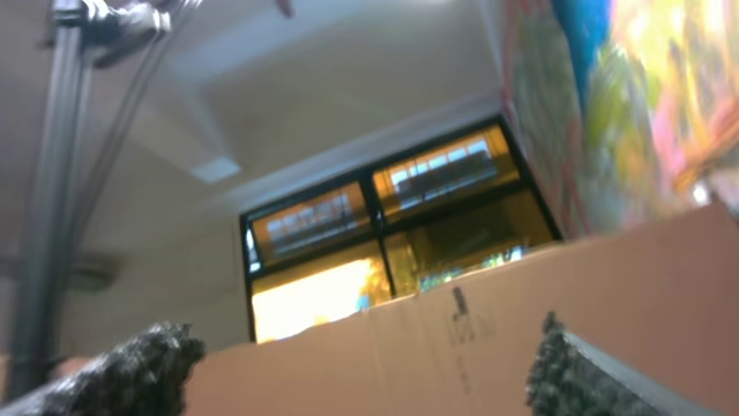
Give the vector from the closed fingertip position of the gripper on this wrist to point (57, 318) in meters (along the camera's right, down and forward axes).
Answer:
(-0.172, 0.027, 0.112)

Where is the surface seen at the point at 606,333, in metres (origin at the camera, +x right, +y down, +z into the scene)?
(0.492, 0.259, 0.758)

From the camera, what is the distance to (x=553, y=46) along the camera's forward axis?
1.57 m

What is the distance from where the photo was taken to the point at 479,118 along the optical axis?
299.7 centimetres

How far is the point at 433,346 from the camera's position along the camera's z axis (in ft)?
2.86

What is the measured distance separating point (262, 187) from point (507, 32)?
214.0 centimetres

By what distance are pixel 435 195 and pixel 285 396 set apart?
2.21 metres

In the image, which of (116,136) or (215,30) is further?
(116,136)

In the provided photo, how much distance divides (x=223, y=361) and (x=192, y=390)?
125 mm

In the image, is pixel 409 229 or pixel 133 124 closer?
pixel 133 124

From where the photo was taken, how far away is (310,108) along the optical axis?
270.5cm

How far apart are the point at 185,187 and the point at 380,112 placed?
67.24 inches

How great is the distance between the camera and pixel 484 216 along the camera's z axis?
2.79 meters

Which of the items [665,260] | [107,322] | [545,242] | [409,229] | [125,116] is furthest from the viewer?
[107,322]

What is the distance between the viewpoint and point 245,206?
10.810 feet

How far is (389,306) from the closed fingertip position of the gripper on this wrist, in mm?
877

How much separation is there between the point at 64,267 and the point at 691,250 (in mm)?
1001

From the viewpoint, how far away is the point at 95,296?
3.54 meters

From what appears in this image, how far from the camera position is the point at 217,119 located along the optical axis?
2771 millimetres

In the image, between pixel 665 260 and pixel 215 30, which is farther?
pixel 215 30

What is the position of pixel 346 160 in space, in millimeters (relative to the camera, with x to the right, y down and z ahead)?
(-156, -378, 3081)

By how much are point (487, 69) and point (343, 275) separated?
186.5 centimetres

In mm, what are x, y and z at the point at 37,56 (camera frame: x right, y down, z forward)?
(-1733, -792, 1960)

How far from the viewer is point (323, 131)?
2.86m

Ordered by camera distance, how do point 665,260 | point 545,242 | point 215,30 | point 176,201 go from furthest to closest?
point 176,201, point 545,242, point 215,30, point 665,260

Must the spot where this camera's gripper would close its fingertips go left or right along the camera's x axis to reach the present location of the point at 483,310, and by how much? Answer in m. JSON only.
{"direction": "right", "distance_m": 0.269}

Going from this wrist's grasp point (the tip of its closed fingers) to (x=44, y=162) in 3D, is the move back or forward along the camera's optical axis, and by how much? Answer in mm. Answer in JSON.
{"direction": "forward", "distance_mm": 142}
